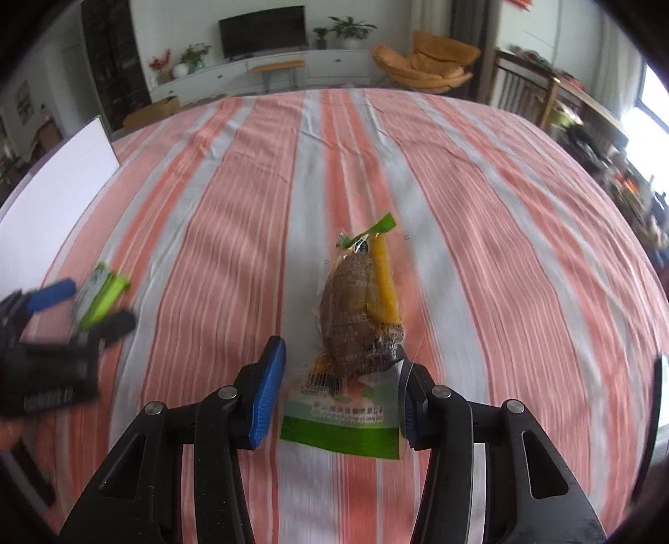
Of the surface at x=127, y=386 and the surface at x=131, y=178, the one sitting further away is the surface at x=131, y=178.
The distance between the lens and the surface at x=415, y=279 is 150 millimetres.
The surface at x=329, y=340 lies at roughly 105 millimetres from the camera.
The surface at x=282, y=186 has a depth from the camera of 206 millimetres.
